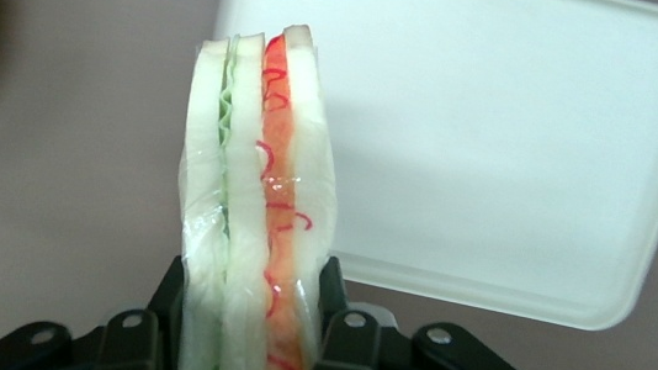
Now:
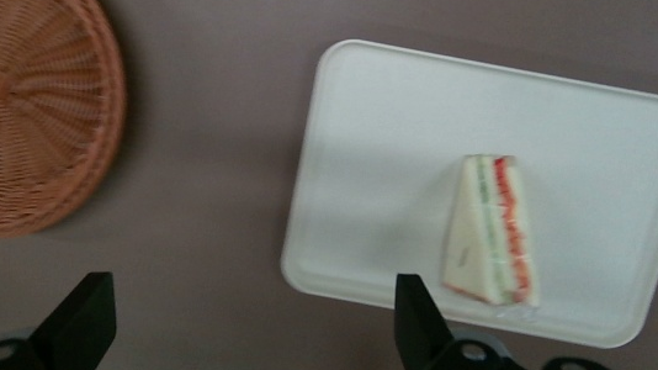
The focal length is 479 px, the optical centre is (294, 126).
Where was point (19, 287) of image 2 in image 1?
out of view
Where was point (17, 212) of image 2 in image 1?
out of view
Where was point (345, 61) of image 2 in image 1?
out of view
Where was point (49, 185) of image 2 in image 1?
out of view
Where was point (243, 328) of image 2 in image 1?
[136, 297]
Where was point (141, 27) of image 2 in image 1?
out of view
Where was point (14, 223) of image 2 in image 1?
out of view
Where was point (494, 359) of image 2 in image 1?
on the gripper
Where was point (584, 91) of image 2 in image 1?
[575, 1]
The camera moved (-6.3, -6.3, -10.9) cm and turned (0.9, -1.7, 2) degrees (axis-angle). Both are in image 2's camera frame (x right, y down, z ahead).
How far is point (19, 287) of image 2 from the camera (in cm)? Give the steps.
Same point in image 1: out of view, so can't triangulate
Depth by eye ≈ 52.2 cm
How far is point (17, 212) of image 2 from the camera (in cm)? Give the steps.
Same point in image 1: out of view, so can't triangulate
Depth by eye ≈ 46.6 cm
